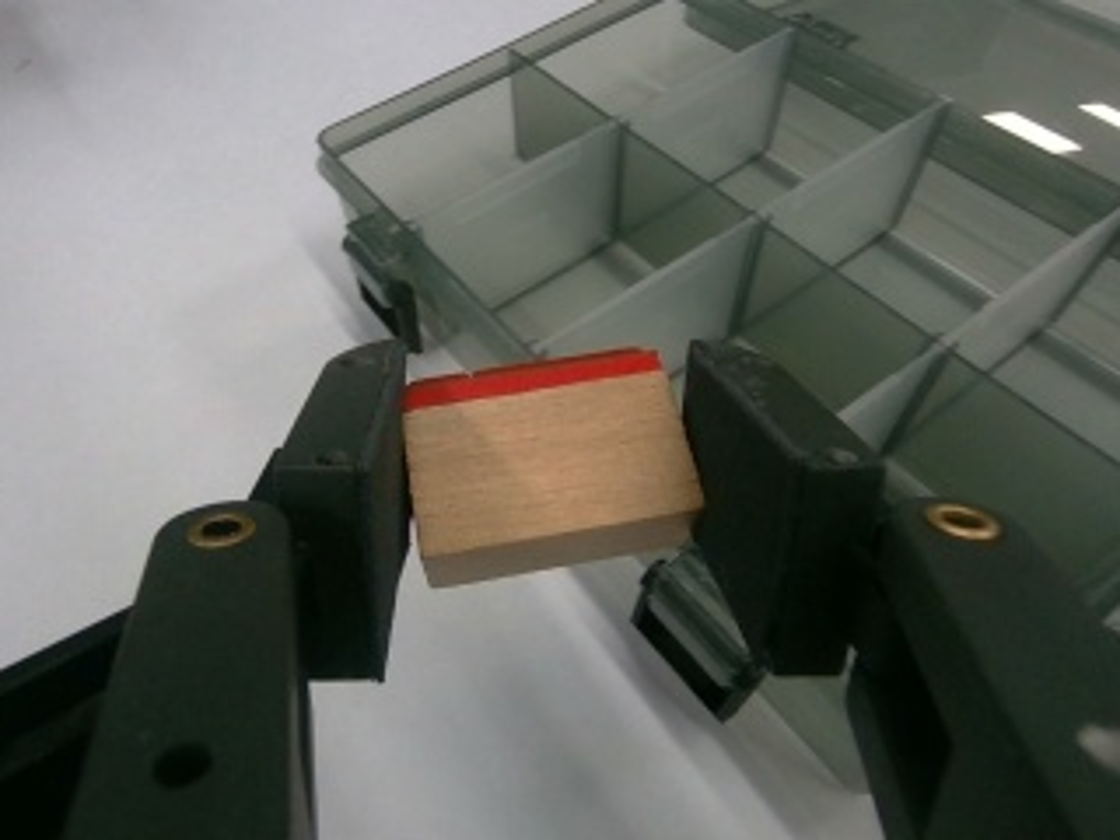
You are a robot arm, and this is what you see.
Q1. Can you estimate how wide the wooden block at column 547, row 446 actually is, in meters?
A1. 0.034 meters

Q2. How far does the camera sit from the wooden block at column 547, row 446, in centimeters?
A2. 9.6 centimeters

